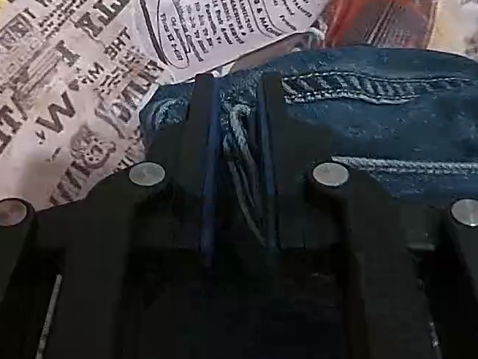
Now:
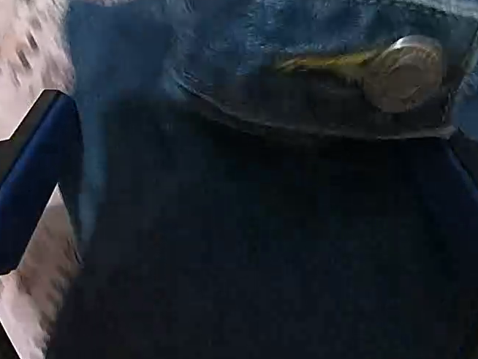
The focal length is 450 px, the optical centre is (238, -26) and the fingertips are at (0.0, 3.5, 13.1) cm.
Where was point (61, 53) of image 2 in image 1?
[100, 127]
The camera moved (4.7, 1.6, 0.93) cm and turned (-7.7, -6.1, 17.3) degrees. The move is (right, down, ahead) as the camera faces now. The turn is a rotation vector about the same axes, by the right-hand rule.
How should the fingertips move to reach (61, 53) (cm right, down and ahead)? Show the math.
In image 1: (100, 127)
Lens distortion: large, but it mostly cancels out here
Without the rotation = (100, 127) rotated by (7.7, 6.1, -17.3) degrees = (194, 85)
Shift in x = 194 - 61 = 133 px
Pixels from centre = 194 - 238 = -44 px
Depth = (focal length × move right - pixels from centre × move ahead) / shift = (450 × 4.7 - (-44) × 0.93) / 133 = (2115 - (-40.92)) / 133 = 2155.92 / 133 = 16.2 cm
Right of the camera ≈ -6.8 cm
Down from the camera ≈ 3.1 cm
Offset = (right, down, depth) - fingertips = (-6.8, 3.1, 16.2) - (0.0, 3.5, 13.1) = (-6.8, -0.4, 3.1) cm
Between the fingers? no
